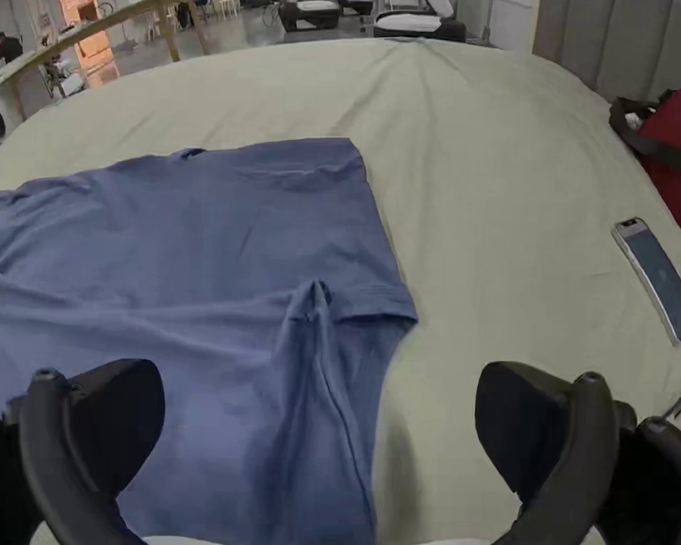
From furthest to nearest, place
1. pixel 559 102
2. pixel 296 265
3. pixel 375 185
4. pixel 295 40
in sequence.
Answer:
pixel 295 40
pixel 559 102
pixel 375 185
pixel 296 265

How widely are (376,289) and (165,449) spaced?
0.162 m

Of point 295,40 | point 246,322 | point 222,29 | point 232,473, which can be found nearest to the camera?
point 232,473

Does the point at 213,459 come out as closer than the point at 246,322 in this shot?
Yes

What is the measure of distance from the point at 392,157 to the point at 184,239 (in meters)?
0.216

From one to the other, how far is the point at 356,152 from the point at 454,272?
14.9 centimetres

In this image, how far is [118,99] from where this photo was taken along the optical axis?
50.6cm

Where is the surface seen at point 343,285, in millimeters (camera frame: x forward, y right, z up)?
(188, 2, -9)

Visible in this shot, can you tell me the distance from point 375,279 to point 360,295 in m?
0.015

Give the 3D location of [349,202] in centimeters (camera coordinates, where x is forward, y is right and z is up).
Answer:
(23.5, 0.8, 5.7)

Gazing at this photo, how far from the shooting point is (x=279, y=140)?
30.8cm

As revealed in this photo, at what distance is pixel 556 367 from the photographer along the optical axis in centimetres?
15.8

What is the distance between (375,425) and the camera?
0.148m

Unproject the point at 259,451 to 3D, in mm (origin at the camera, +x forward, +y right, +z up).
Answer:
(136, -40, -96)

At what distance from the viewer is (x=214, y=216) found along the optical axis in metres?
0.237

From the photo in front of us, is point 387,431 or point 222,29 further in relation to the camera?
point 222,29

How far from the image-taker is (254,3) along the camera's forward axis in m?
4.674

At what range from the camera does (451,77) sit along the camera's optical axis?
0.432 metres

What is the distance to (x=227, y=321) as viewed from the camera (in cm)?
18.1

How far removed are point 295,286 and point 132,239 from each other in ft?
0.558

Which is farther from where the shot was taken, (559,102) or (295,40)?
(295,40)

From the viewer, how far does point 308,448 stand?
13.9 centimetres

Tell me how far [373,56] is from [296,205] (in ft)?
1.653
